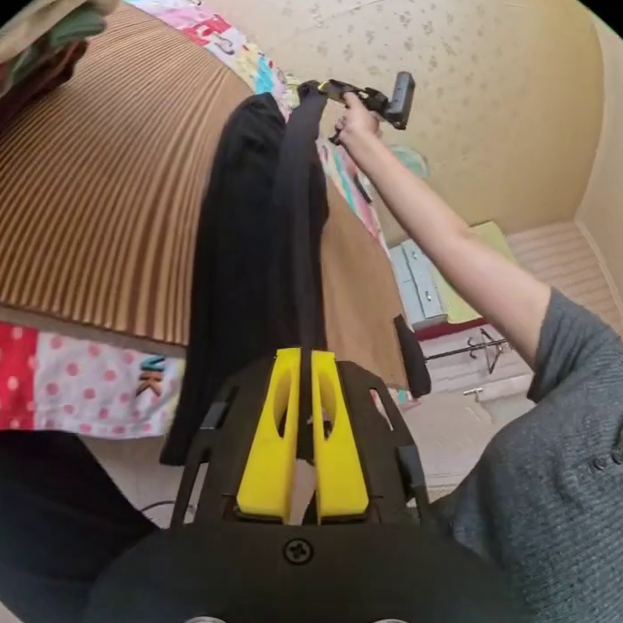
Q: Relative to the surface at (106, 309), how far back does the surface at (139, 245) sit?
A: ~48 millimetres
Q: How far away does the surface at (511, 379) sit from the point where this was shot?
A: ~2051 millimetres
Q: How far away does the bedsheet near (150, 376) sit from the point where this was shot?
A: ~218 millimetres
